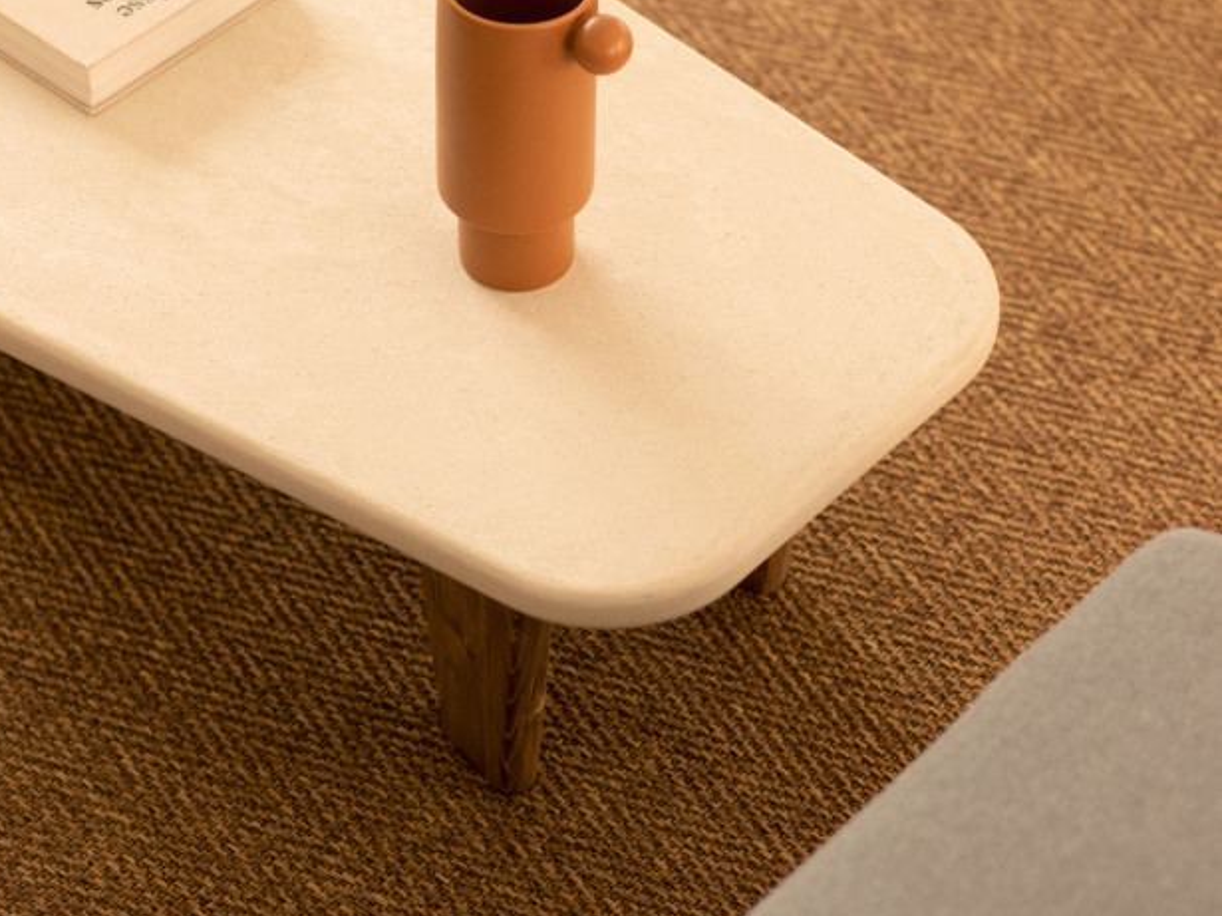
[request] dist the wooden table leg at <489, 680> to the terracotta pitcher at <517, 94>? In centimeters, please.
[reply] 40.2cm
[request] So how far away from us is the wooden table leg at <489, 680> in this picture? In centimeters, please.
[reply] 195.4cm
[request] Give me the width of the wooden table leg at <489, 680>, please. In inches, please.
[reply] 2.7in
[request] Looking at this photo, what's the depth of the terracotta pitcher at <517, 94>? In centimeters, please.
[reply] 173.0cm
